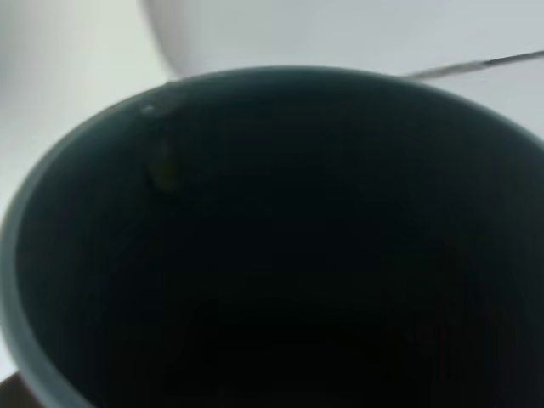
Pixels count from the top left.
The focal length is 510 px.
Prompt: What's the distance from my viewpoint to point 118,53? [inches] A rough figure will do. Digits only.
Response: 12

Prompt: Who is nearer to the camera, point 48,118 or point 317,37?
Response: point 48,118

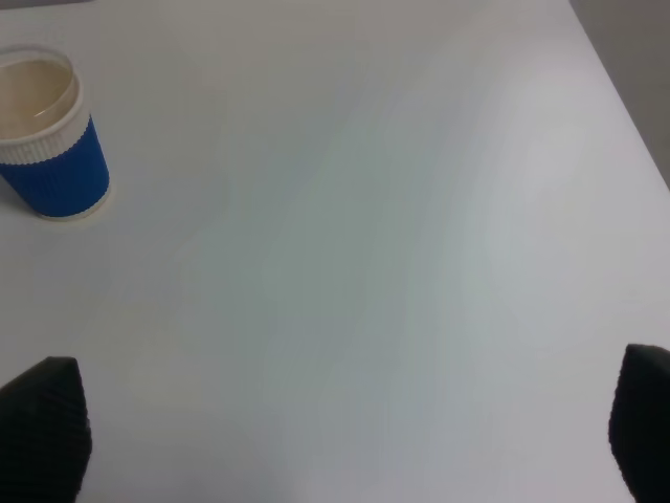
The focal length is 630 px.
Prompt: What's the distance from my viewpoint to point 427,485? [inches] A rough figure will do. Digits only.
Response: 13

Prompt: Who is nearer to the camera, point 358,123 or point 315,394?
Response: point 315,394

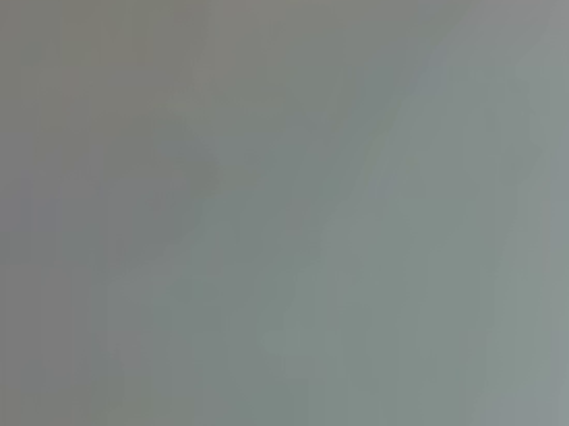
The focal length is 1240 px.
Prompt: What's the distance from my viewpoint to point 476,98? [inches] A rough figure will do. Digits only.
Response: 19

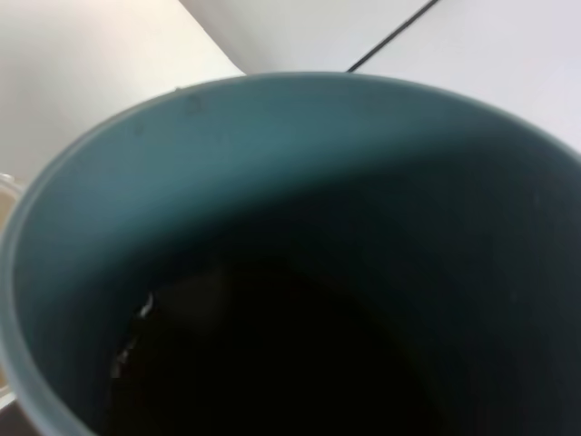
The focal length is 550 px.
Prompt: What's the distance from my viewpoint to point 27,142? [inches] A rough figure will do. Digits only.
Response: 11

